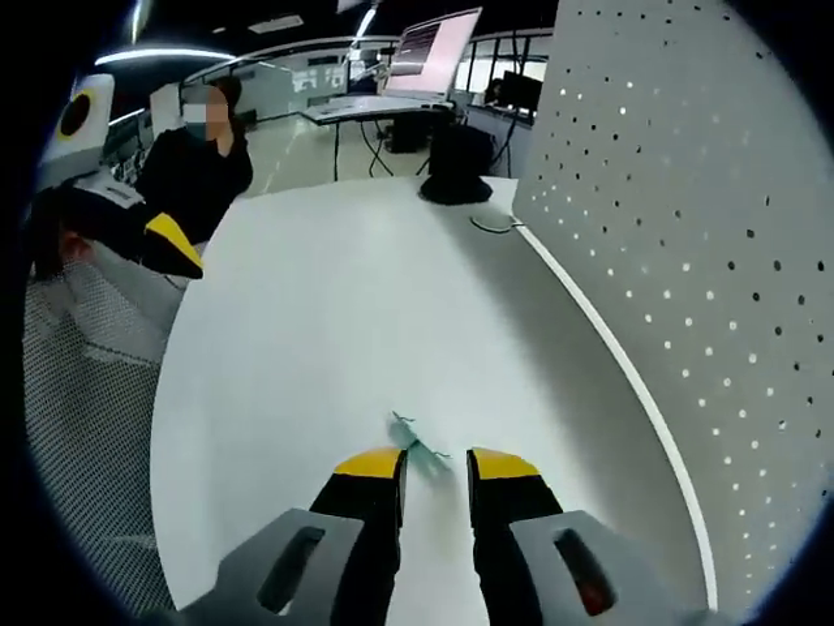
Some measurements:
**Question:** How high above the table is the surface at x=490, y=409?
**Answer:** 0.0 cm

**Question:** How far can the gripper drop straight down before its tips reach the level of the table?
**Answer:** 2.1 cm

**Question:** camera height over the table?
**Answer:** 15.2 cm

